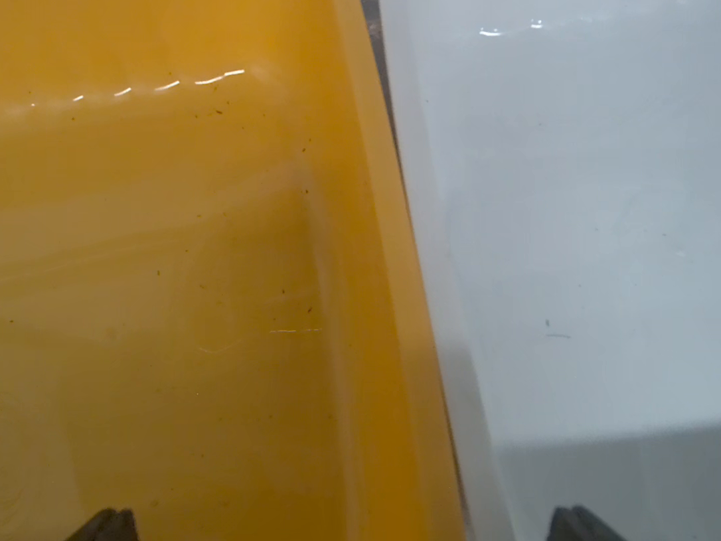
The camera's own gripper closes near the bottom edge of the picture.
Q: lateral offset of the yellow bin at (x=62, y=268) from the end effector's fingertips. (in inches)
Left by 4.5 in
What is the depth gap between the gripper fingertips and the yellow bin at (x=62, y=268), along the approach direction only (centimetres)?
Around 10.4 cm
